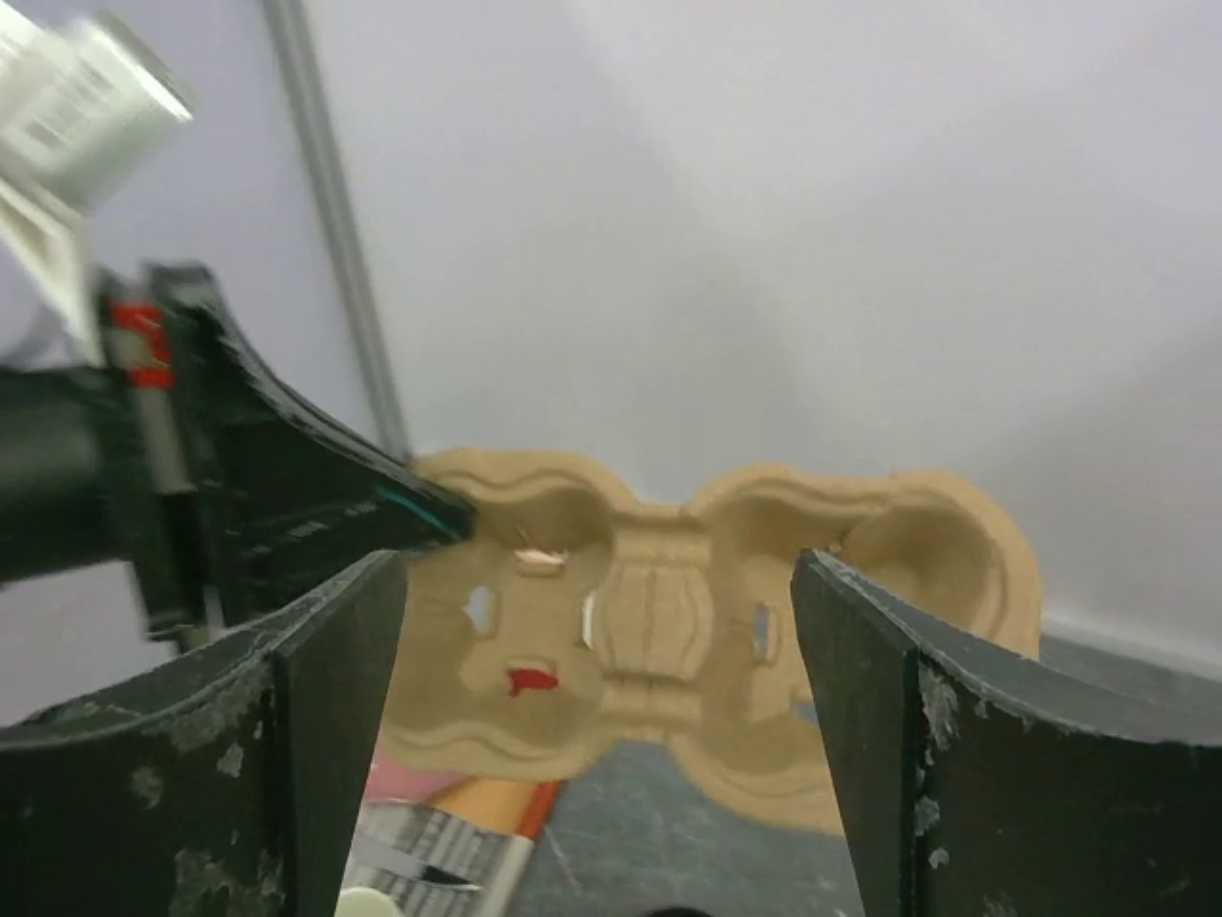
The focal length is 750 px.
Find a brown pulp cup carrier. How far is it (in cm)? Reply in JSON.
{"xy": [600, 616], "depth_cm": 22.5}
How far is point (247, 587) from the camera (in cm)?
21.8
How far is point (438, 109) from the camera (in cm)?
72.1
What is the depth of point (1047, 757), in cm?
6.4
